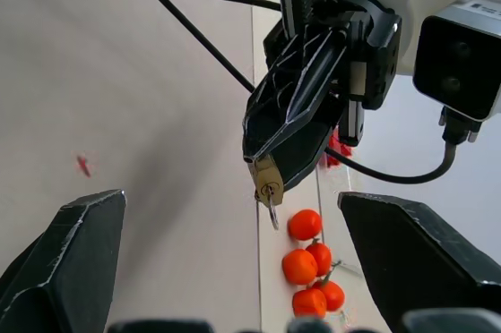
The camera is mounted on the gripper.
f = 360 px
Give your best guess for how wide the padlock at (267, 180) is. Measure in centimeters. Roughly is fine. 1
